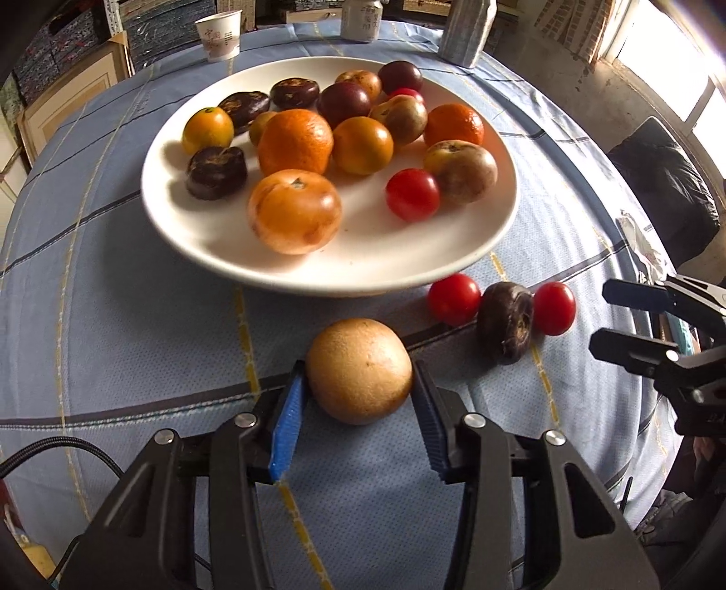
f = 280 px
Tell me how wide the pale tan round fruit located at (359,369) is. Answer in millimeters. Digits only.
41
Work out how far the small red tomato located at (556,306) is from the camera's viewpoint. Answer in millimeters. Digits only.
132
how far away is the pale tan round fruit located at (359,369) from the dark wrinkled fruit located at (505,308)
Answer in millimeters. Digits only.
73
